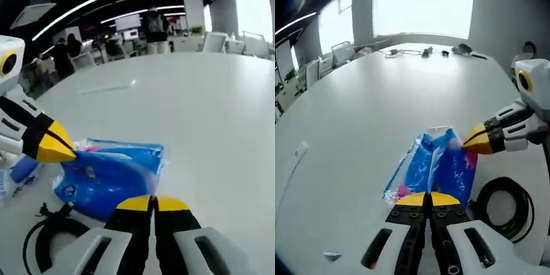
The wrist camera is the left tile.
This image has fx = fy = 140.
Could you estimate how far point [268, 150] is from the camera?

Approx. 0.130 m

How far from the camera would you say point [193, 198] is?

Approx. 0.125 m

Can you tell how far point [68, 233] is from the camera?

Approx. 0.117 m

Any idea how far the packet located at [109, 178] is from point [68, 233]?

Approx. 0.088 m

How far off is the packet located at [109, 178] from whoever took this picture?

Approx. 0.149 m

